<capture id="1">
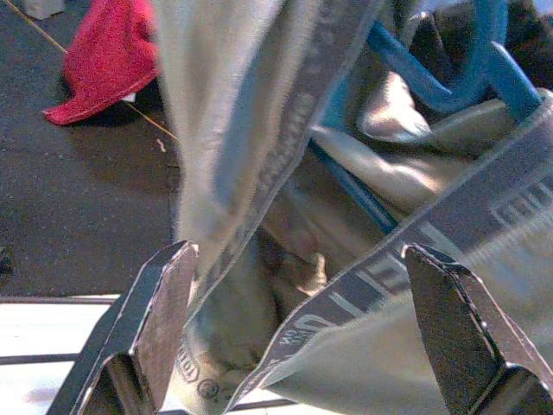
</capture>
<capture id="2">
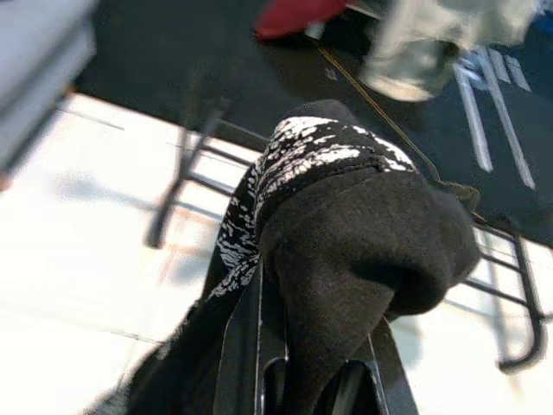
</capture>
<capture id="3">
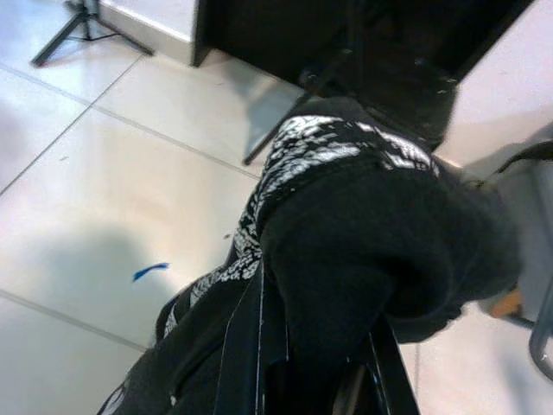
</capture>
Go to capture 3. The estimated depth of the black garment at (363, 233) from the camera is 63 mm.
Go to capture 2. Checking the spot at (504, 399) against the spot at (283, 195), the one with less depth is the spot at (283, 195).
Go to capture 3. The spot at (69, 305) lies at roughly 755 mm from the camera.
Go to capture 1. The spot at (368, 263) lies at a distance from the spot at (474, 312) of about 50 mm.
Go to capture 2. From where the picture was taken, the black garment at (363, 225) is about 63 mm away.
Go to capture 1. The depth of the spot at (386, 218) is 126 mm.
